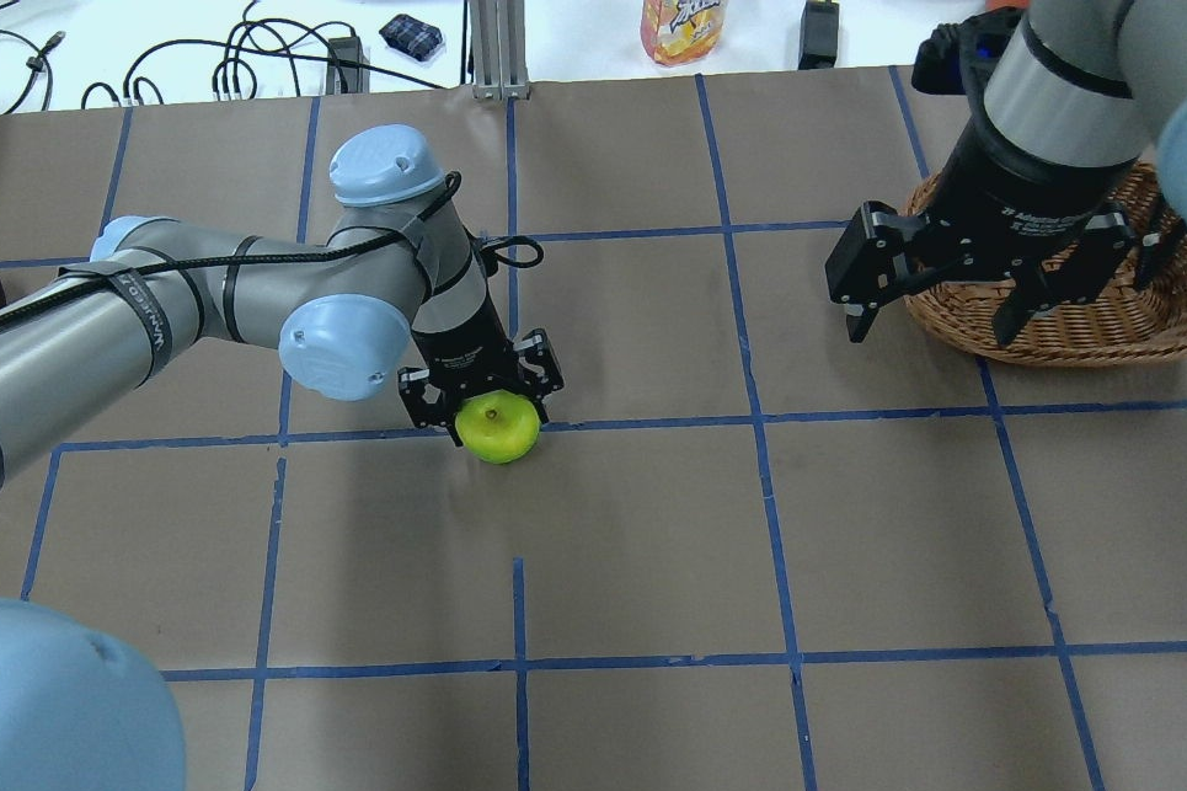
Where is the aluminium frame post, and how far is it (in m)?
(498, 46), 0.995 m
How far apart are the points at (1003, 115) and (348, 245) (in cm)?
37.6
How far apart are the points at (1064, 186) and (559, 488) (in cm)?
52.5
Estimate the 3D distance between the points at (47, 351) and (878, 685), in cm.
70.6
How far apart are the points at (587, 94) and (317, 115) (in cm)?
33.9
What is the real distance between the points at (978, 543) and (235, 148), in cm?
93.5
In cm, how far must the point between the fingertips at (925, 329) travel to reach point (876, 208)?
12.0
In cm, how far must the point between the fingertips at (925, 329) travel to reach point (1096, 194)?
16.1
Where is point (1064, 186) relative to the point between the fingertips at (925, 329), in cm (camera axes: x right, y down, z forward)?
-1.2, -4.6, -15.5
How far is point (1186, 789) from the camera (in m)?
0.72
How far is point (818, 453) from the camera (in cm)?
85.9
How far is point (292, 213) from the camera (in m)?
1.02
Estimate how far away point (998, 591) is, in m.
0.79
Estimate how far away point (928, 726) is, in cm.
74.5
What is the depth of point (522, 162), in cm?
103.0
